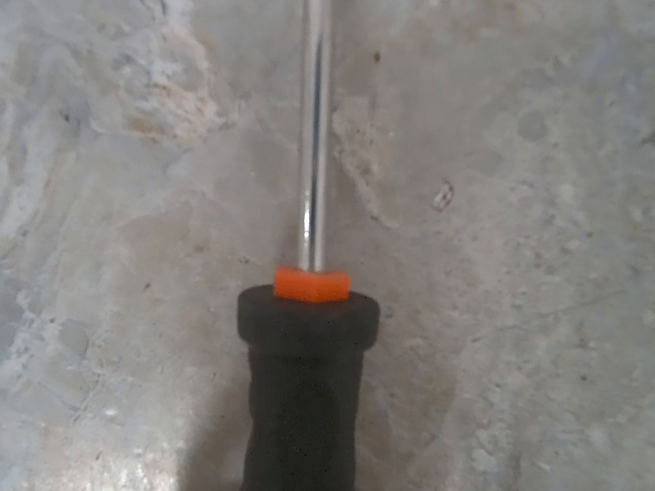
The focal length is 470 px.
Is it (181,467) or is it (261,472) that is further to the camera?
(181,467)

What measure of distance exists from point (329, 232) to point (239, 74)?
0.033 metres

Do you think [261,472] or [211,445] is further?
[211,445]

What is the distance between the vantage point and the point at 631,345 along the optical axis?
0.094 m

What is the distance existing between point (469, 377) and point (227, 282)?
53 mm

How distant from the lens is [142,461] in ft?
0.326

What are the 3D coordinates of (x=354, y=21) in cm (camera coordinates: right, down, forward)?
(0.5, -3.8, 8.7)

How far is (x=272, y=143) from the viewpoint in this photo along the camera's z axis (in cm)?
9.0

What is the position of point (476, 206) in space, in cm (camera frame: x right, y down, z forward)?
(2.8, -0.7, 9.1)

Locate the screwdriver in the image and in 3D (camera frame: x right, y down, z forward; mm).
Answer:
(297, 444), at (-5, 31, 75)

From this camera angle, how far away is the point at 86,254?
0.306 feet

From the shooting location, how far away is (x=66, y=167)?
91 millimetres

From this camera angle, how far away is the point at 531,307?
0.307ft

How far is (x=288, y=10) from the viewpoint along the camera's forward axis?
0.087 metres

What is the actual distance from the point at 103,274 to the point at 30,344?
2.2 centimetres

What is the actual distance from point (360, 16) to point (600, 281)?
0.215 feet

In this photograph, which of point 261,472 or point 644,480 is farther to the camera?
point 644,480

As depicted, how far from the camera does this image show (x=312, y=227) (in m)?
0.090
